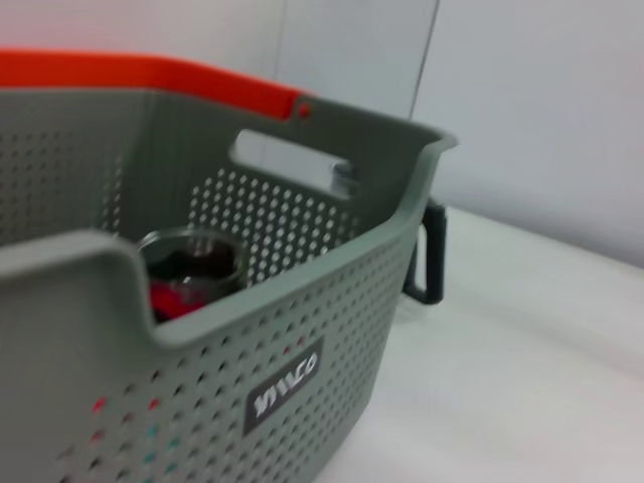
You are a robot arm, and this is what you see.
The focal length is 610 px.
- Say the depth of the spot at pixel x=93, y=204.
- 45 cm.
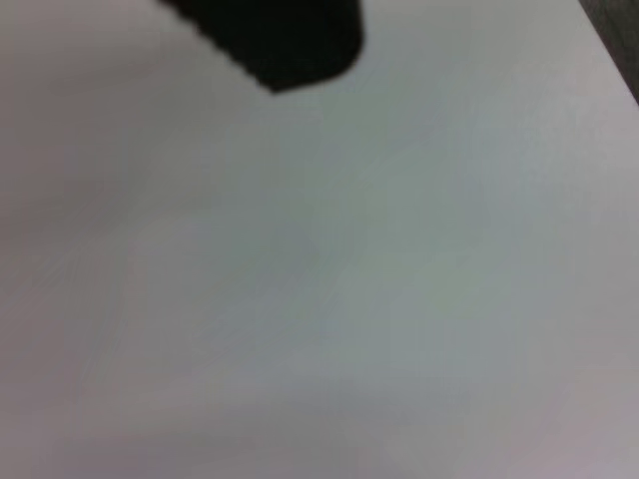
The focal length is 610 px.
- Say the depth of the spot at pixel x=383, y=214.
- 23 cm.
